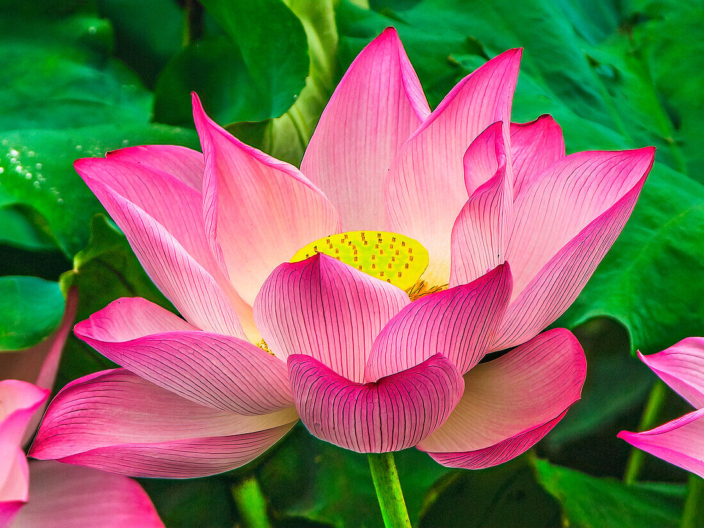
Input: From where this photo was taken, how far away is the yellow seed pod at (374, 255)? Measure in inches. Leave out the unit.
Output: 14.4
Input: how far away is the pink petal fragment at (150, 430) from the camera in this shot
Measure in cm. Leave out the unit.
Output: 32.1
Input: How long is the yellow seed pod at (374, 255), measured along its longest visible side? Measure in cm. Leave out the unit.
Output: 5.0
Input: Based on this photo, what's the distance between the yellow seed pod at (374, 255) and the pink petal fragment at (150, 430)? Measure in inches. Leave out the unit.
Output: 4.2
